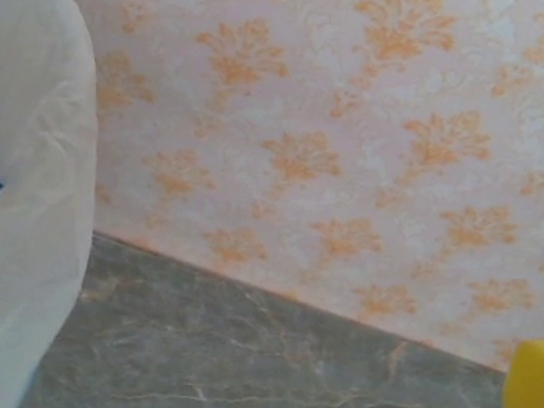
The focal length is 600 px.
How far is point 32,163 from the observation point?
190mm

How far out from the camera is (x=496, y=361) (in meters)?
0.605

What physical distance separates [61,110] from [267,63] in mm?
180

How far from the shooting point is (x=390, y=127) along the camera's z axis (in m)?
0.393

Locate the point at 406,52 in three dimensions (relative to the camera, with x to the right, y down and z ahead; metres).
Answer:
(0.076, -0.087, 0.347)

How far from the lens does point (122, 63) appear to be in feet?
1.218

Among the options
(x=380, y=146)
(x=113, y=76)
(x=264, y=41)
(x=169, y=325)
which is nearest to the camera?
(x=264, y=41)

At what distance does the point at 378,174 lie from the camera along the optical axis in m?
0.427

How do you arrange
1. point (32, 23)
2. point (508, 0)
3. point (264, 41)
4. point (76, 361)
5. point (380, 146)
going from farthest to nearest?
1. point (76, 361)
2. point (380, 146)
3. point (264, 41)
4. point (508, 0)
5. point (32, 23)

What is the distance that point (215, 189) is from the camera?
0.458 m

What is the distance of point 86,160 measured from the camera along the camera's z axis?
0.683 feet

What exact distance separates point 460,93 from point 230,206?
191mm

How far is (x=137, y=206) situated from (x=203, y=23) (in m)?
0.190

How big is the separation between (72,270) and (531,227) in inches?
13.69

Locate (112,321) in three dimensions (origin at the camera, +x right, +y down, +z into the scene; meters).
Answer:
(-0.125, 0.092, 0.467)

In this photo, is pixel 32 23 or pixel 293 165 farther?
pixel 293 165

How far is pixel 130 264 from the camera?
500 mm

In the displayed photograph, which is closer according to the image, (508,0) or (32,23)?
(32,23)

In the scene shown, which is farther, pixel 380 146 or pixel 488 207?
pixel 488 207

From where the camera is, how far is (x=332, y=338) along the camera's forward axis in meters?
0.550

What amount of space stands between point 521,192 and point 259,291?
0.230 m

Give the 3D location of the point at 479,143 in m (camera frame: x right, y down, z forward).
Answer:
(0.131, -0.039, 0.397)

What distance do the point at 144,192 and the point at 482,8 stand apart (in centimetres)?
27.6
